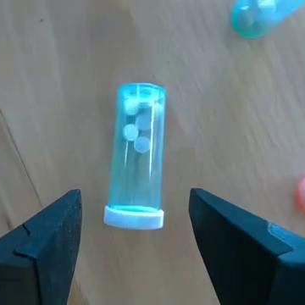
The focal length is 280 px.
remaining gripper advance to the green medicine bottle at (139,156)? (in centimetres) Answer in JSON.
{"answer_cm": 2.9}
